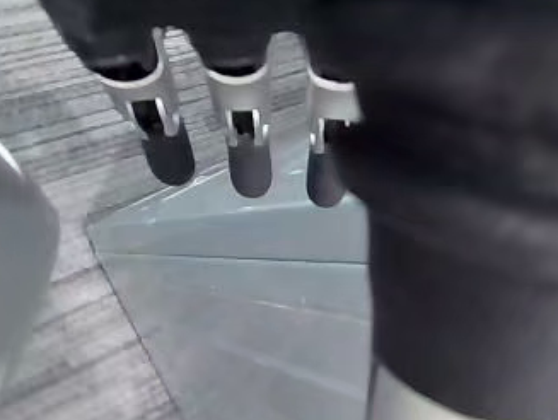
Measured from the camera, the closer of the surface at [111, 113] and the surface at [377, 274] is the surface at [377, 274].
The camera sees the surface at [406, 234] at a depth of 5.9 centimeters.
Comparing how far the surface at [149, 26] and the surface at [441, 328] are from the camera, the farther is the surface at [149, 26].
The surface at [541, 403] lies at roughly 5.9 centimeters from the camera.
Along the camera's viewing axis, the surface at [427, 313] is 6.1 centimeters out.
